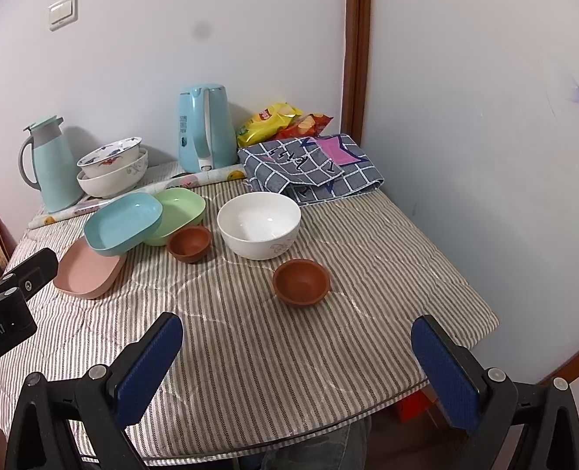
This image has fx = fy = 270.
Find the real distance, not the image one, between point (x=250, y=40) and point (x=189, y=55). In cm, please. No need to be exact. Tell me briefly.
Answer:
Straight line: 16 cm.
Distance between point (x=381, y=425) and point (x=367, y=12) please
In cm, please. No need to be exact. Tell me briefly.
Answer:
I get 131 cm.
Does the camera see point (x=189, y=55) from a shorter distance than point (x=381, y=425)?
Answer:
Yes.
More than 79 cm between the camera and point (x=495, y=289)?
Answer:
No.
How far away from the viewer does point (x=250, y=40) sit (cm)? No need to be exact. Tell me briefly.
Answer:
Roughly 57 cm from the viewpoint.
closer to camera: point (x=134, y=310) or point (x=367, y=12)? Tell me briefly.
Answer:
Point (x=134, y=310) is closer to the camera.
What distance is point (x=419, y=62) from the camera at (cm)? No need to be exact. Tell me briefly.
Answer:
Approximately 46 cm.
